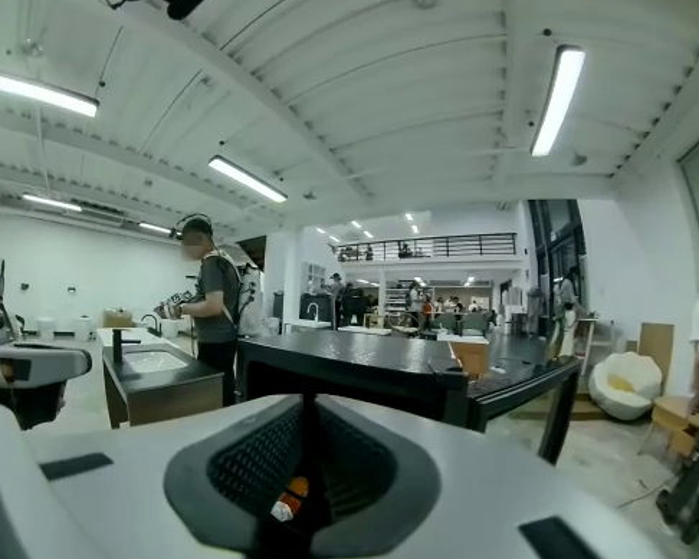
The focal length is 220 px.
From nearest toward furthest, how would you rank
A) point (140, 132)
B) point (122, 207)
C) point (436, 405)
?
point (436, 405)
point (140, 132)
point (122, 207)

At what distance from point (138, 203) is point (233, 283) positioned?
171.63 inches

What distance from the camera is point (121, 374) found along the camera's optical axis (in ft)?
2.032

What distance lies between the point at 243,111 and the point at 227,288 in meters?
1.901

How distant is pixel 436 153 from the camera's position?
2.550 meters

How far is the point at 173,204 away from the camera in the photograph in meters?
3.563

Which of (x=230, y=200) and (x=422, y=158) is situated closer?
(x=422, y=158)

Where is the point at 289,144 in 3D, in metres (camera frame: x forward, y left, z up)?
(2.373, 0.683, 1.684)

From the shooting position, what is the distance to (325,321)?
13.665 ft

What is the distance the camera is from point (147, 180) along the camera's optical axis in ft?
8.392

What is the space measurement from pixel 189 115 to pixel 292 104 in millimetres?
1142

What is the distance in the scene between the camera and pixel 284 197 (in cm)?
306.4

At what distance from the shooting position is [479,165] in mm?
2704

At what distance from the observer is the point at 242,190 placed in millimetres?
3394

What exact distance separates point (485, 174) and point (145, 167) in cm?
489.2

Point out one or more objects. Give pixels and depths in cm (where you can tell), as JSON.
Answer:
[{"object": "fridge", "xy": [314, 308], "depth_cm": 412.7}, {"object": "bottle", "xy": [285, 502]}]

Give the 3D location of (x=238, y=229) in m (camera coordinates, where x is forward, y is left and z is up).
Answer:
(4.874, 2.738, 1.291)
